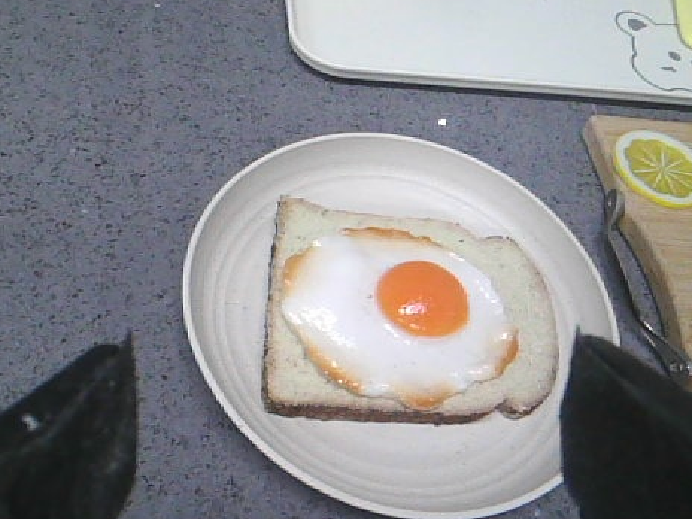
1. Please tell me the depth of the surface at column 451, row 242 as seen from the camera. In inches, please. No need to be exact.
14
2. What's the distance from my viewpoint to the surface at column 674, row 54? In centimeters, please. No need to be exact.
53
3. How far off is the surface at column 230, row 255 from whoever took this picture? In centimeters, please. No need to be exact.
34
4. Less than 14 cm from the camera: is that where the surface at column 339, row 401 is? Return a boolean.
false
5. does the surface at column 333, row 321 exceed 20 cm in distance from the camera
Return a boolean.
true
